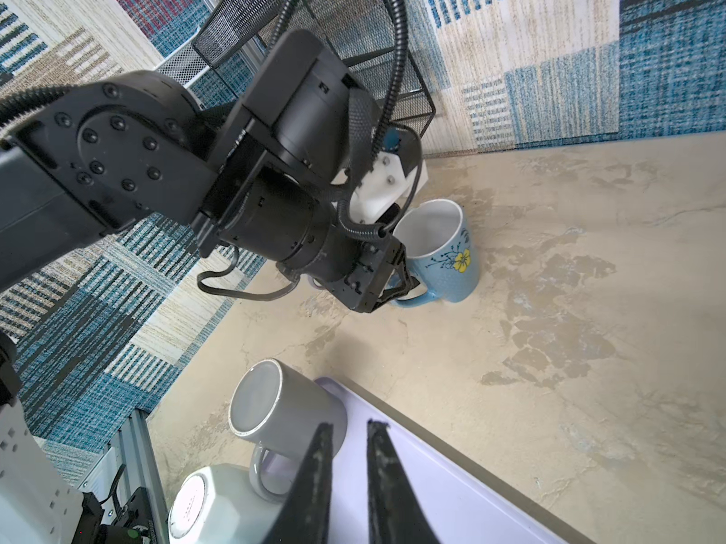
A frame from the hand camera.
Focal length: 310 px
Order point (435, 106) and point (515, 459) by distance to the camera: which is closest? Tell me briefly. Point (515, 459).
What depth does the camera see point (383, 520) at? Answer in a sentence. It's roughly 6.2 cm from the lens.
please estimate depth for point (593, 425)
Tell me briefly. Approximately 25.9 cm.
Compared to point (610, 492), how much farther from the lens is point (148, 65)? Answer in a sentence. Point (148, 65) sits 33.9 cm further back.
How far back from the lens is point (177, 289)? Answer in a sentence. The depth is 67.8 cm.
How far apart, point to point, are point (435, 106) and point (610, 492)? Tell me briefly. Around 53.3 cm.
